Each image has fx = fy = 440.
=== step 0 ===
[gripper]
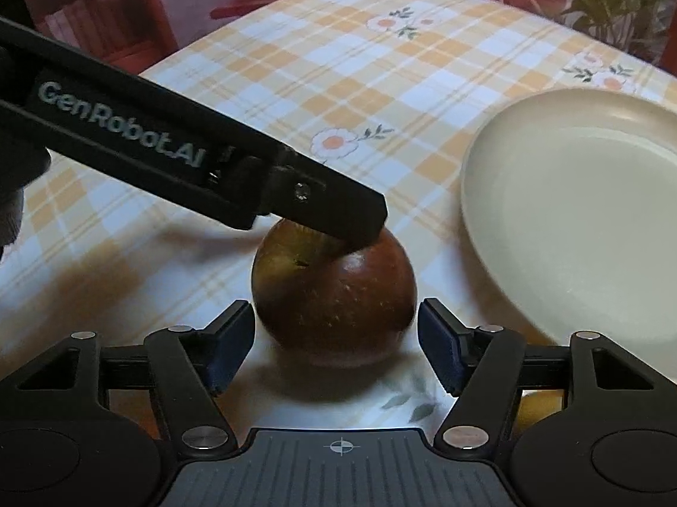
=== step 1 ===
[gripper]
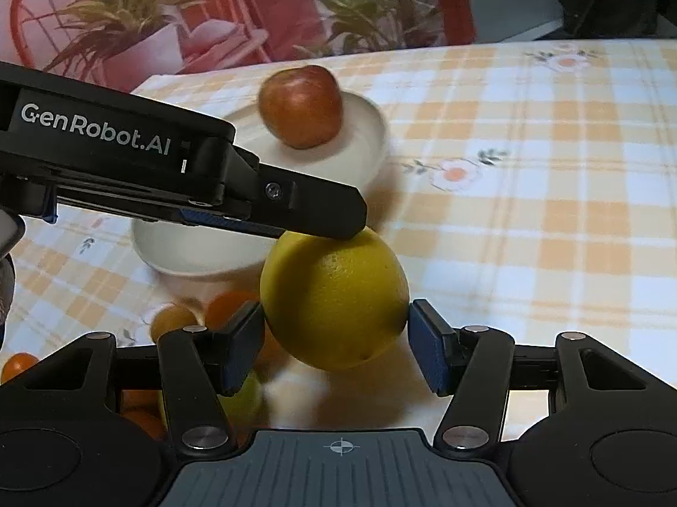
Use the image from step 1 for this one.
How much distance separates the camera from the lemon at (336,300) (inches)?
5.1 inches
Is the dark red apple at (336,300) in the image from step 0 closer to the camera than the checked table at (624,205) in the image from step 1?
yep
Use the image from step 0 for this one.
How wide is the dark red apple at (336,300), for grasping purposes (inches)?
2.0 inches
